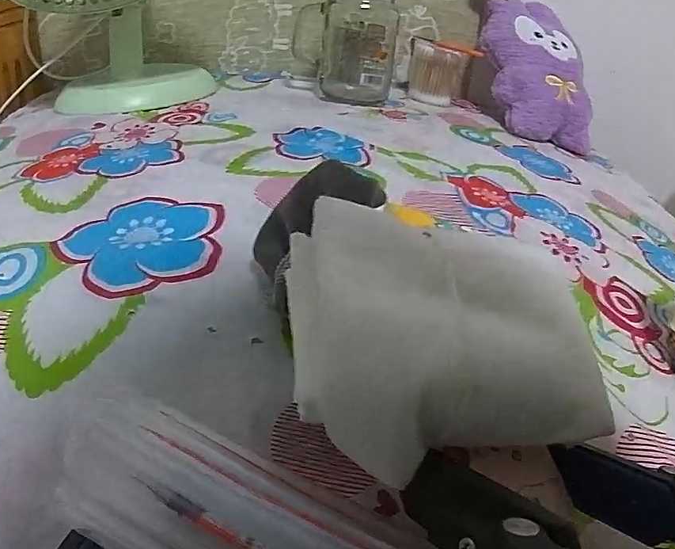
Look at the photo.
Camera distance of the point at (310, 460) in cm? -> The point at (310, 460) is at a depth of 13 cm.
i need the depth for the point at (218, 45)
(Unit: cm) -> The depth of the point at (218, 45) is 56 cm.
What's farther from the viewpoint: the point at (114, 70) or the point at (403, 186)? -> Of the point at (114, 70) and the point at (403, 186), the one sitting further away is the point at (114, 70).
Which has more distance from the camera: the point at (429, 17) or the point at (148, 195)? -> Comparing the point at (429, 17) and the point at (148, 195), the more distant object is the point at (429, 17).
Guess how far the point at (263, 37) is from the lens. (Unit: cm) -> The depth of the point at (263, 37) is 57 cm.
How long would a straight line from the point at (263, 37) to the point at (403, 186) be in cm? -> The vector from the point at (263, 37) to the point at (403, 186) has a length of 38 cm.
